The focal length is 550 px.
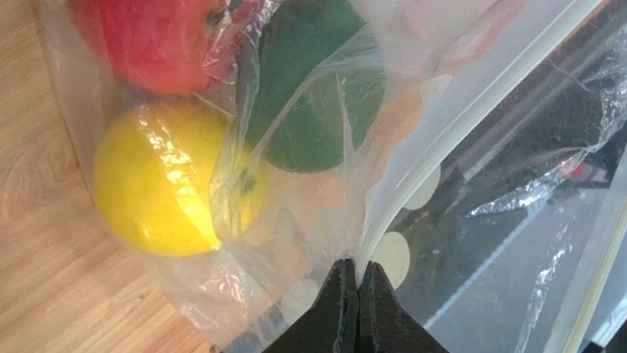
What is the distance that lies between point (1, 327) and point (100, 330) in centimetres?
5.2

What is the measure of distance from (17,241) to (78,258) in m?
0.032

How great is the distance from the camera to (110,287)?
32.4cm

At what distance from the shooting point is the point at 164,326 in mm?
354

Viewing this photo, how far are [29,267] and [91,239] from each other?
32 mm

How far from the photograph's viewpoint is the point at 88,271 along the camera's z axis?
31.3 cm

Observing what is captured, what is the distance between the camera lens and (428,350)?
0.086 m

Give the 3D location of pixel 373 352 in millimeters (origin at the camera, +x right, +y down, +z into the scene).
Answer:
(10, 29, 87)

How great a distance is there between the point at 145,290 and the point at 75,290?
0.040m

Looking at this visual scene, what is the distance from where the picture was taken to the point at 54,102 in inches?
10.95

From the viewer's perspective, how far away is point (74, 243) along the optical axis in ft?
0.994

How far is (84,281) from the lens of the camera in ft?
1.027

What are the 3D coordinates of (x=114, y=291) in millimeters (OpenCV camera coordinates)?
(-116, 67, 326)

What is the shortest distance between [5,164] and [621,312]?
3.085 feet

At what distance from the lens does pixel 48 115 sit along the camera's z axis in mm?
278

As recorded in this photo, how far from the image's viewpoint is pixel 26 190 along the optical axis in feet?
0.921

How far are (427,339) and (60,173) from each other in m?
0.248

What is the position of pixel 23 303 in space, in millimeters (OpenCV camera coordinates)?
(-153, 68, 297)
